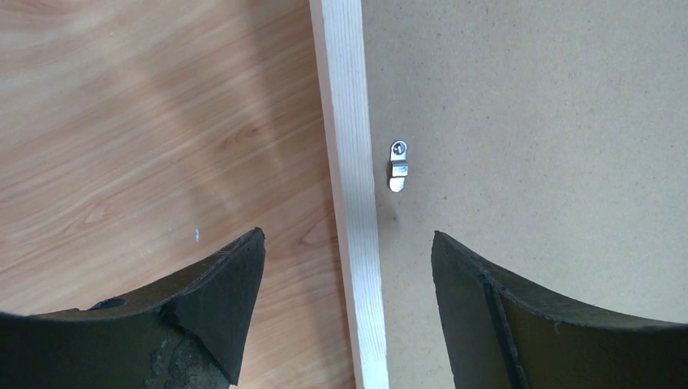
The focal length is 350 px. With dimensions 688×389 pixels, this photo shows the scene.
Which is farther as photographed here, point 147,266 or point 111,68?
point 147,266

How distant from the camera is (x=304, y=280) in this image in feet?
0.687

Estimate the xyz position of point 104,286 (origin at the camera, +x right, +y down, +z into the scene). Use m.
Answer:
(-0.127, 0.046, 0.179)

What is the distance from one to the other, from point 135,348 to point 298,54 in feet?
0.505

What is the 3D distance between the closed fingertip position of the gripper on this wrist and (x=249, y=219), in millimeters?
68

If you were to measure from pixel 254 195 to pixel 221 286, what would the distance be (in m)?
0.096

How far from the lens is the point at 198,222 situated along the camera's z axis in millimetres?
184

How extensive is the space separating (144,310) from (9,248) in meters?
0.156

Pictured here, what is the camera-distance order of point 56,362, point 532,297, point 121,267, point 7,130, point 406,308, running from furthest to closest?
point 406,308, point 121,267, point 7,130, point 532,297, point 56,362

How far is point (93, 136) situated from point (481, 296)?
178mm

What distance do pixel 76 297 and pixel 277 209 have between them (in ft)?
0.363

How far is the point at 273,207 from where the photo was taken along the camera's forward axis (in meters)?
0.193

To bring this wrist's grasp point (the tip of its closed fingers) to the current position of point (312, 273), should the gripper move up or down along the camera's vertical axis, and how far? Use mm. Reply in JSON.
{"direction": "down", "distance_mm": 28}

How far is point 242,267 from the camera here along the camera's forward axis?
116mm

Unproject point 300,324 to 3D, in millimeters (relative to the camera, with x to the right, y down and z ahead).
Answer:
(-31, 78, 216)

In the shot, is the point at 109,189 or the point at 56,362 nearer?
the point at 56,362

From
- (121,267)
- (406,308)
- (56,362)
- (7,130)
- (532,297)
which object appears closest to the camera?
(56,362)

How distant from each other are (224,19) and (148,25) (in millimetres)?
33

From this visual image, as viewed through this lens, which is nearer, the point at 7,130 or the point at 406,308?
the point at 7,130

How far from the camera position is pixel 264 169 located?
0.187 m

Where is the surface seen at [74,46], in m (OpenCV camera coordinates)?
(-0.120, -0.066, 0.151)

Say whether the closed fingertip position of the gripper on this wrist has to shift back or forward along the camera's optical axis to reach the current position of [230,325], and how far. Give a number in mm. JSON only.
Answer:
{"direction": "back", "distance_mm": 44}

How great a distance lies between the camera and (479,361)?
0.095 metres

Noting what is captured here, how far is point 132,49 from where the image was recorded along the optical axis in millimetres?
157

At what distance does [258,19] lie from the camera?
16.8cm

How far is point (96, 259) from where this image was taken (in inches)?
6.89

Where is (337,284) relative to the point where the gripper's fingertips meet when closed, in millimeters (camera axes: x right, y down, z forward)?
(-7, 36, 67)
